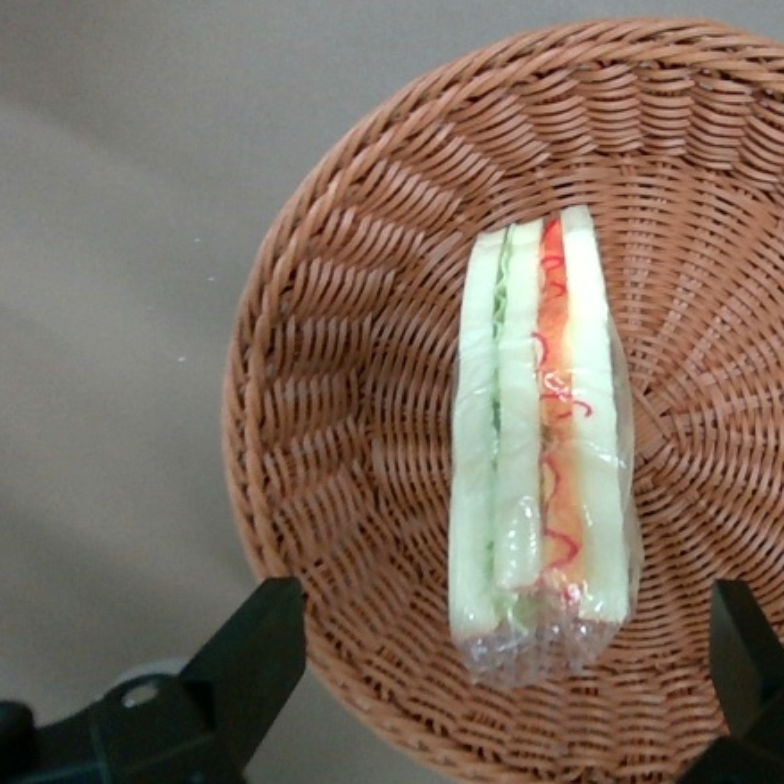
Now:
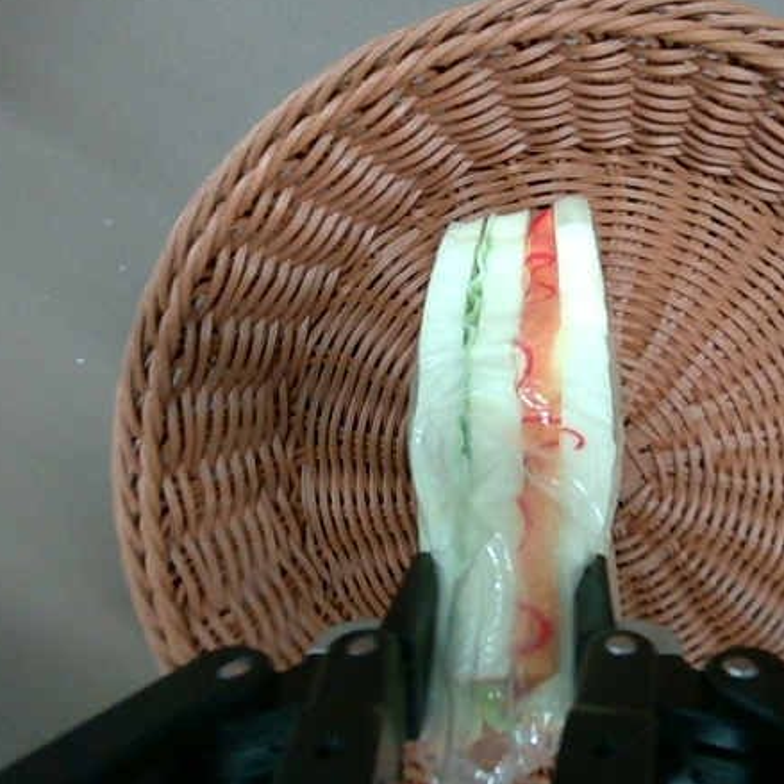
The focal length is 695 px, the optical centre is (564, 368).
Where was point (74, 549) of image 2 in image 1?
[186, 517]
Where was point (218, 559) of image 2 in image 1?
[310, 520]
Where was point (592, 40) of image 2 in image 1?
[601, 66]
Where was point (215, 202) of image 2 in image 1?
[293, 223]
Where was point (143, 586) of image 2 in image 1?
[254, 542]
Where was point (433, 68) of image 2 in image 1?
[468, 99]
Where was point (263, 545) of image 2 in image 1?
[345, 508]
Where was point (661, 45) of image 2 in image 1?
[661, 66]
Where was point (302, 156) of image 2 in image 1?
[362, 180]
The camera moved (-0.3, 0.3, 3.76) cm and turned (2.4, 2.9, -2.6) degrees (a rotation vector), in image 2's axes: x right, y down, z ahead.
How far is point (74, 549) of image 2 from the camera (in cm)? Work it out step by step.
In image 1: (186, 517)
Lens distortion: small
With the camera's turn undone = (186, 517) rotated by (-2.4, -2.9, 2.6) degrees = (128, 534)
Parallax in x = 128 − 74 = 54 px
Pixels from centre = 128 − 564 = -436 px
Depth = (focal length × move right − pixels from centre × move ahead) / parallax = (695 × (-0.3) − (-436) × 3.76) / 54 = (-208.5 − (-1639.36)) / 54 = 1430.86 / 54 = 26.5 cm
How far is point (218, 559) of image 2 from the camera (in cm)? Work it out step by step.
In image 1: (310, 520)
Lens distortion: small
With the camera's turn undone = (310, 520) rotated by (-2.4, -2.9, 2.6) degrees = (259, 541)
Parallax in x = 259 − 218 = 41 px
Pixels from centre = 259 − 564 = -305 px
Depth = (focal length × move right − pixels from centre × move ahead) / parallax = (695 × (-0.3) − (-305) × 3.76) / 41 = (-208.5 − (-1146.8)) / 41 = 938.3 / 41 = 22.9 cm
